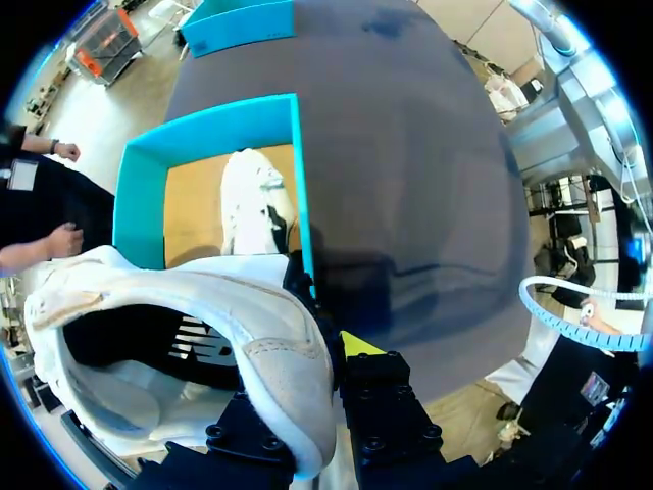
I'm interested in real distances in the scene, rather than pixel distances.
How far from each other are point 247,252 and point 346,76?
46.1cm

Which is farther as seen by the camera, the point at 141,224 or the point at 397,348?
the point at 397,348

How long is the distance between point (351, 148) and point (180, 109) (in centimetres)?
43.3

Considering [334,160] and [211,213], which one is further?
[334,160]

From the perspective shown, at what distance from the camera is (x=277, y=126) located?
29.8 cm

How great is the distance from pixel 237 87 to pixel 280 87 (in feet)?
0.348

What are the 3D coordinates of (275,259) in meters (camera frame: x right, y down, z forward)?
(-0.030, 0.006, 0.128)

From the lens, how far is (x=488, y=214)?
40.4cm

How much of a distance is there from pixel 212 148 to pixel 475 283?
60.7cm

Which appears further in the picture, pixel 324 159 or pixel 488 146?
pixel 488 146

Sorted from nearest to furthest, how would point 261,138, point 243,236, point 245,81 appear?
point 243,236 → point 261,138 → point 245,81

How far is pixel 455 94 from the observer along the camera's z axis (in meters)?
0.414

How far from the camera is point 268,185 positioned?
286mm

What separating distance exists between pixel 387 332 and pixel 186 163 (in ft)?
1.700

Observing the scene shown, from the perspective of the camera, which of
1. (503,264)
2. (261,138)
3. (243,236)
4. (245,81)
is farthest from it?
(503,264)

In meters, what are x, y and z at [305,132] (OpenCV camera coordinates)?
(-0.038, -0.229, 0.376)

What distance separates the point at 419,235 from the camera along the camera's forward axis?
0.386m

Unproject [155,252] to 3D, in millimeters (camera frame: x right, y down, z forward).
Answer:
(-316, 5, 312)

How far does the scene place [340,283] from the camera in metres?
0.371

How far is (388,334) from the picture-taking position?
37.6 centimetres

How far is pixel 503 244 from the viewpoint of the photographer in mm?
406

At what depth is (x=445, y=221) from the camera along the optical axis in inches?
15.44

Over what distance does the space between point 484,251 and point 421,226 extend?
186 mm
